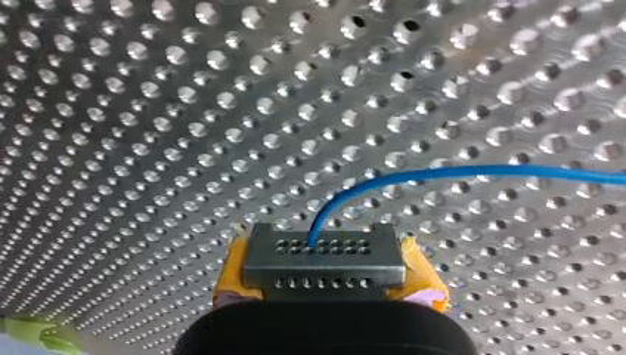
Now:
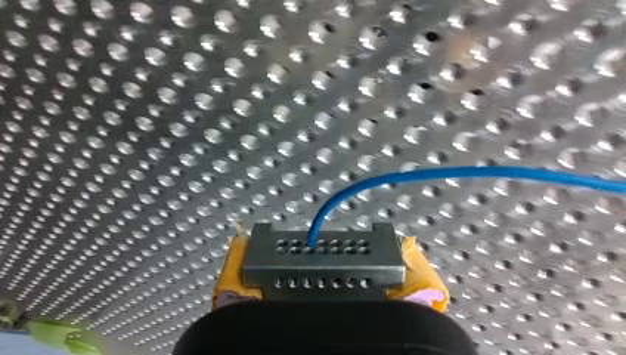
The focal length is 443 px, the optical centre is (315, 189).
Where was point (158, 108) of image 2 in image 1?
[141, 103]
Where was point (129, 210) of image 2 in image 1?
[115, 207]
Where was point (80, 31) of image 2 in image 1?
[60, 27]
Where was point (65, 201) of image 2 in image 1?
[51, 200]
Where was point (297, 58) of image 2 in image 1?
[278, 49]
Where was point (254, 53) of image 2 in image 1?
[235, 45]
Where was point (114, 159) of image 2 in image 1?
[99, 155]
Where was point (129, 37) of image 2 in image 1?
[110, 32]
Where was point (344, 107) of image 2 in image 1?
[327, 98]
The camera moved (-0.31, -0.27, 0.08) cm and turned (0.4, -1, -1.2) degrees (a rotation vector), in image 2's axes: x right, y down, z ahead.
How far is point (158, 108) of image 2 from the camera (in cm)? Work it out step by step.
In image 1: (141, 103)
Lens distortion: small
Corrected for the turn = (141, 103) rotated by (-0.4, 1, 1.2) degrees = (152, 103)
Disparity in x = 152 − 158 = -6 px, too small to triangulate
Depth ≈ 22.8 cm
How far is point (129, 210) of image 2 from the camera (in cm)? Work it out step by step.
In image 1: (115, 207)
Lens distortion: small
Corrected for the turn = (115, 207) rotated by (-0.4, 1, 1.2) degrees = (124, 206)
Disparity in x = 124 − 129 = -5 px, too small to triangulate
Depth ≈ 29.7 cm
